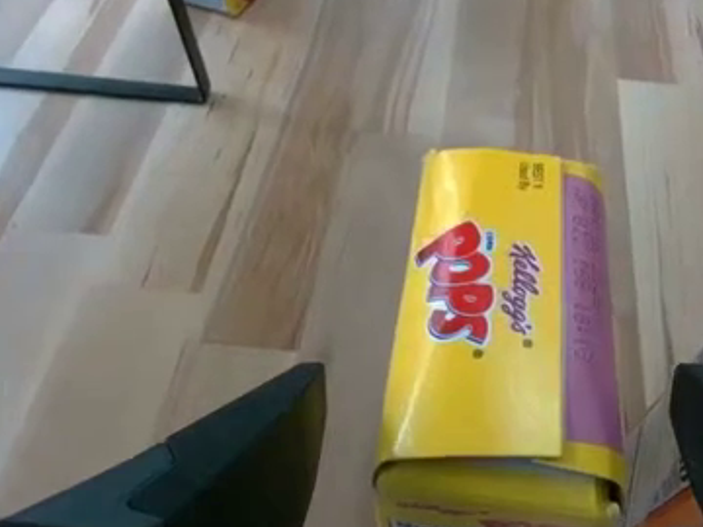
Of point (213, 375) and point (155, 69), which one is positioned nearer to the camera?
point (213, 375)

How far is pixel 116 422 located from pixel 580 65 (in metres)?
0.278

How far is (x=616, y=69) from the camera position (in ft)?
1.069

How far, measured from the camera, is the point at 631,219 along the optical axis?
270mm

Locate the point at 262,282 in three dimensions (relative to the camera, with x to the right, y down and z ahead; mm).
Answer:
(-35, 8, 267)

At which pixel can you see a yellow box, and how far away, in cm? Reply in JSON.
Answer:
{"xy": [493, 336], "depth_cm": 10.4}

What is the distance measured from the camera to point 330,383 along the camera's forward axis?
23.9 centimetres

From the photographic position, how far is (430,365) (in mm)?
104

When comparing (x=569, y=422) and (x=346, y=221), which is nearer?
(x=569, y=422)

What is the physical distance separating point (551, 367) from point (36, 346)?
0.720 feet

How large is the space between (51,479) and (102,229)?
4.18 inches

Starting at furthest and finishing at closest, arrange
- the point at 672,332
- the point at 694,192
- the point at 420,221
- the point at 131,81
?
the point at 131,81 > the point at 694,192 > the point at 672,332 > the point at 420,221

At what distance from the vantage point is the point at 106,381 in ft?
0.811

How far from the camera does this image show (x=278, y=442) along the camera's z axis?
3.34 inches

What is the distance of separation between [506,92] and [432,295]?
0.782 ft

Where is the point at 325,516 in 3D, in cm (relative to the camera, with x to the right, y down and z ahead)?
(-0.8, 8.5, 21.2)

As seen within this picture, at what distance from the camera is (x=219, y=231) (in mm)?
283

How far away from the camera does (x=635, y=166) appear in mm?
286
